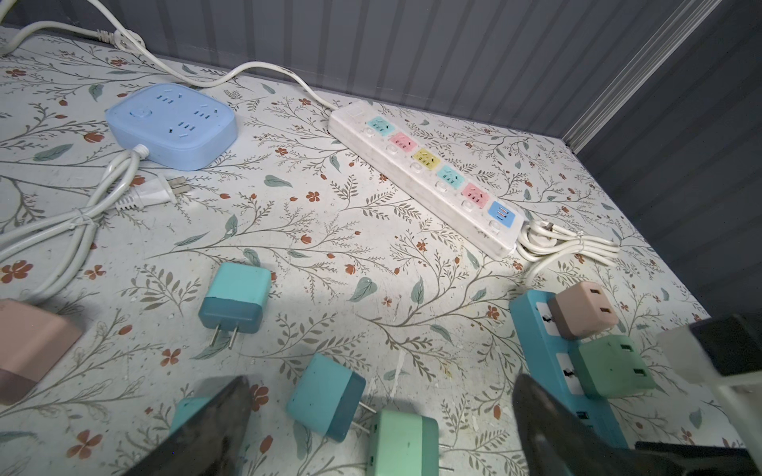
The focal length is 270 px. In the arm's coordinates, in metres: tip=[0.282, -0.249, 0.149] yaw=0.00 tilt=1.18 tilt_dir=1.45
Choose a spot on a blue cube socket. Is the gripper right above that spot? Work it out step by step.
Blue cube socket: at (321, 405)
Where the gripper would land: (331, 432)
Offset right in the image ≈ -0.008 m
Offset up in the image ≈ 0.014 m
Image right, in the arm's axes = (cos(yaw), sin(yaw)) = (cos(0.00), sin(0.00)) = (1.000, 0.000)
Image up, in the arm's axes = (-sin(yaw), cos(yaw)) = (0.000, 1.000)
Move = offset right · image right + offset up · image up = -0.008 · (1.000, 0.000) + 0.014 · (0.000, 1.000) = (-0.008, 0.014) m
New position = tip + move = (0.282, -0.249) + (-0.008, 0.014) = (0.274, -0.235) m
Distance to move = √((-0.008)² + 0.014²) = 0.016 m
Lined up (within 0.02 m)? 0.016 < 0.02, so yes
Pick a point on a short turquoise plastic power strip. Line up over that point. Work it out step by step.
Short turquoise plastic power strip: at (546, 348)
Where the gripper would land: (331, 432)
Offset right in the image ≈ 0.206 m
Offset up in the image ≈ 0.068 m
Image right, in the arm's axes = (cos(yaw), sin(yaw)) = (cos(0.00), sin(0.00)) = (1.000, 0.000)
Image up, in the arm's axes = (-sin(yaw), cos(yaw)) = (0.000, 1.000)
Move = offset right · image right + offset up · image up = 0.206 · (1.000, 0.000) + 0.068 · (0.000, 1.000) = (0.206, 0.068) m
New position = tip + move = (0.282, -0.249) + (0.206, 0.068) = (0.488, -0.181) m
Distance to move = √(0.206² + 0.068²) = 0.217 m
Lined up to begin with (within 0.02 m)? 0.217 ≥ 0.02, so no
